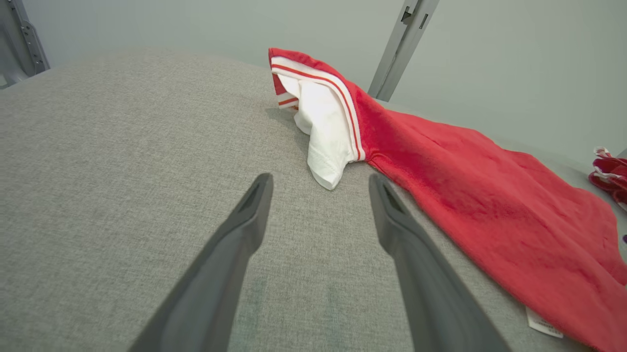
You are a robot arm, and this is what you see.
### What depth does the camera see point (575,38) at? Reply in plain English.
Measured from the camera, point (575,38) is 61.0 cm away.

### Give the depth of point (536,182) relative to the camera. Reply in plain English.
Point (536,182) is at a depth of 29.1 cm.

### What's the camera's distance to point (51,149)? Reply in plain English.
The camera is separated from point (51,149) by 17.5 cm.

